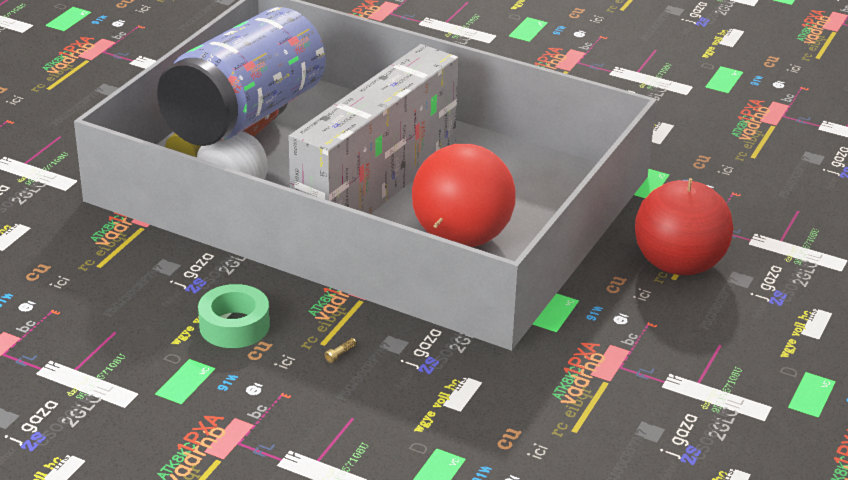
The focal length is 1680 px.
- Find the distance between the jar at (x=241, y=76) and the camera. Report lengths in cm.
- From the viewpoint of this photo, the jar at (x=241, y=76) is 127cm away.
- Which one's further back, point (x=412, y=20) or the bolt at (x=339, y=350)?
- Between point (x=412, y=20) and the bolt at (x=339, y=350), the more distant from the lens is point (x=412, y=20).
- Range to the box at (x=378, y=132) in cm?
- The camera depth at the box at (x=378, y=132) is 129cm.
